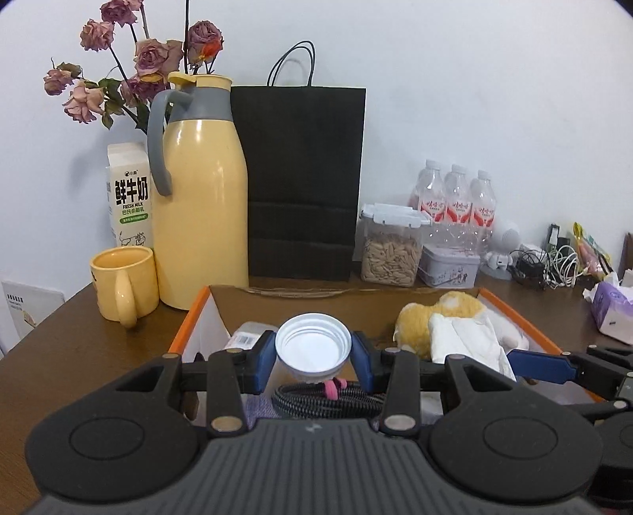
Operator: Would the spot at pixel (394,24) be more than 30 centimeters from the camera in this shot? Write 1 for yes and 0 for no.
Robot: 1
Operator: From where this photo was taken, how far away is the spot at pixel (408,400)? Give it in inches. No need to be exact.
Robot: 3 inches
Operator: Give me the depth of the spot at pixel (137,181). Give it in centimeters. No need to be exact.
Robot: 40 centimeters
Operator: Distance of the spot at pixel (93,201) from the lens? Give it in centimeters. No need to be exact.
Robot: 56 centimeters
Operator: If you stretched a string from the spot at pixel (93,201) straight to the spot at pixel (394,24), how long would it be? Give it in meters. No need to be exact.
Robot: 0.79 meters
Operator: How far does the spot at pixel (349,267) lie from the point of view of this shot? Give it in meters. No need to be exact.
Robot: 0.50 meters
